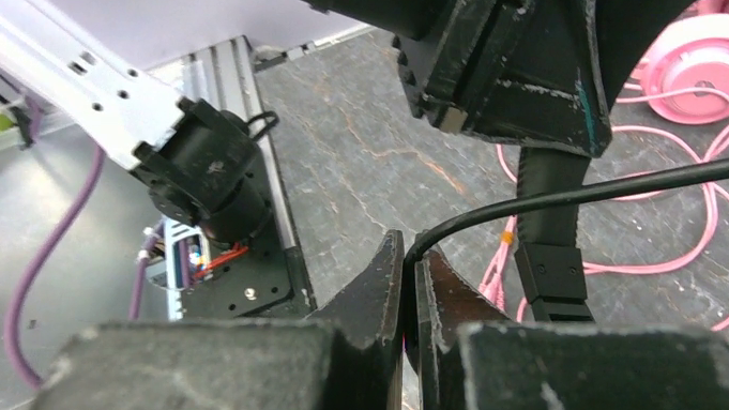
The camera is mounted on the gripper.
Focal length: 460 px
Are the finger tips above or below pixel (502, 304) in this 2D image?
above

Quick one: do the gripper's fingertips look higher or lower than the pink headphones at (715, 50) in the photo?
lower

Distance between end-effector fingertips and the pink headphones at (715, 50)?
38 cm

